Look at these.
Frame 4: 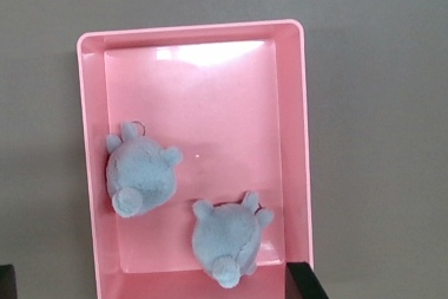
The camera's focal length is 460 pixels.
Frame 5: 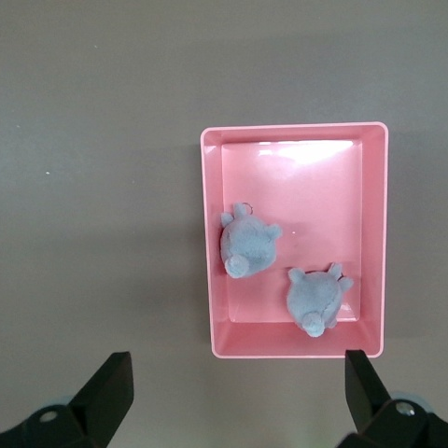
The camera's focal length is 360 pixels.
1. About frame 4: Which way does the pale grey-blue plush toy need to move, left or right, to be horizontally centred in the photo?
Right.
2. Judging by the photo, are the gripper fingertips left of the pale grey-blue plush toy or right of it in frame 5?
Left.
